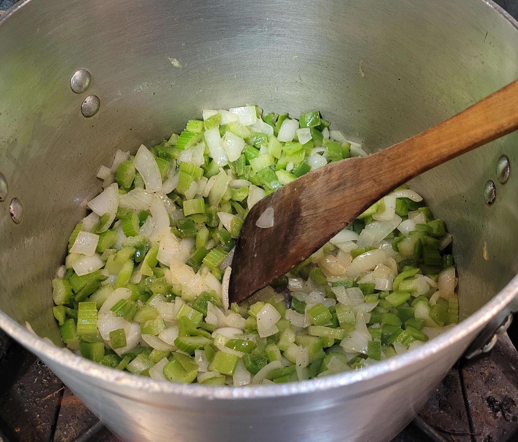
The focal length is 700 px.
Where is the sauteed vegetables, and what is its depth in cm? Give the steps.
Pixel: (189, 254)
Endpoints: (68, 254), (453, 273)
Size in the image = sqrt((453 - 68)^2 + (273 - 254)^2) = 385 px
Actual size ≈ 26.9 cm
Distance = focal length * actual size / size in the image = 700 * 26.9 / 385 = 48.9 cm
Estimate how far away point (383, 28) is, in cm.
46.7
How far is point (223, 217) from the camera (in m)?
0.51
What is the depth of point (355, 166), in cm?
43.0
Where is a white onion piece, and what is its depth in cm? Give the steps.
Pixel: (148, 169)
Endpoints: (140, 145), (156, 191)
Size in the image = sqrt((156 - 140)^2 + (191 - 145)^2) = 49 px
Actual size ≈ 3.6 cm
Distance = focal length * actual size / size in the image = 700 * 3.6 / 49 = 51.4 cm
